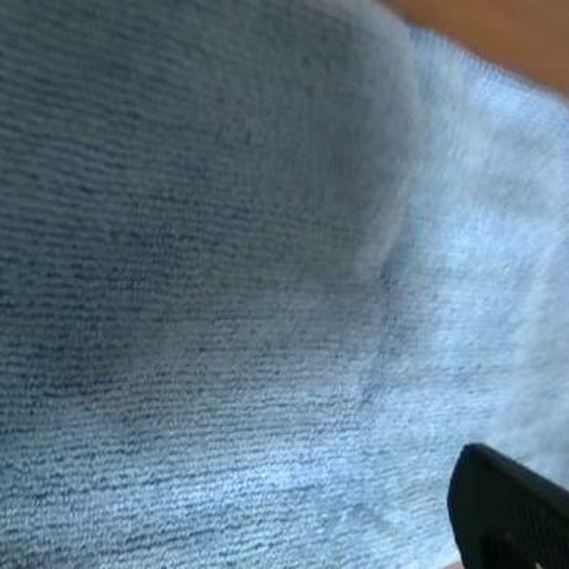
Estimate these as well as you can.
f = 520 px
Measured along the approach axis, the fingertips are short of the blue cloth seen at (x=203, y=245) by 3.6 cm.
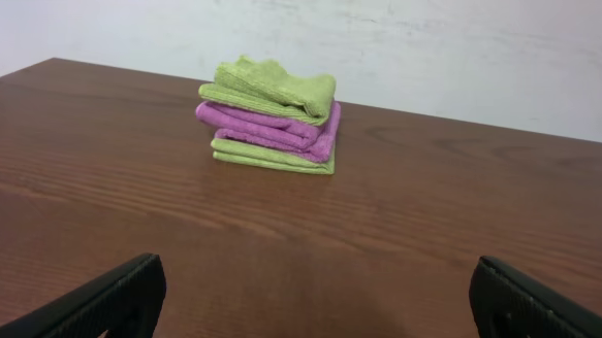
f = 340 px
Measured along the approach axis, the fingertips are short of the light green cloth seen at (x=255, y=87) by 31.1 cm.
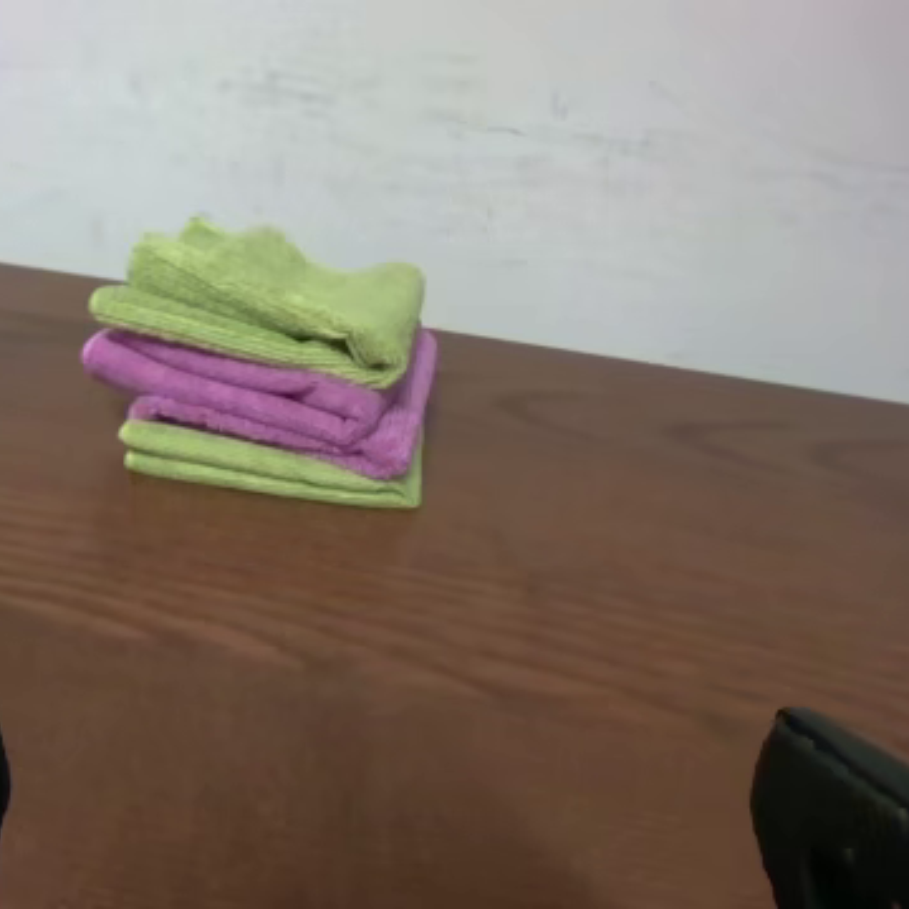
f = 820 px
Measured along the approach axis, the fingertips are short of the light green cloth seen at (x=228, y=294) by 31.1 cm.
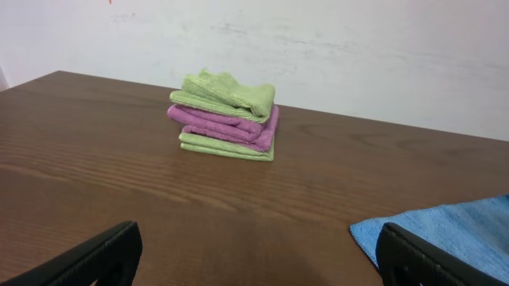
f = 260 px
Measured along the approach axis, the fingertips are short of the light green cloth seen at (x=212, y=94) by 31.1 cm.
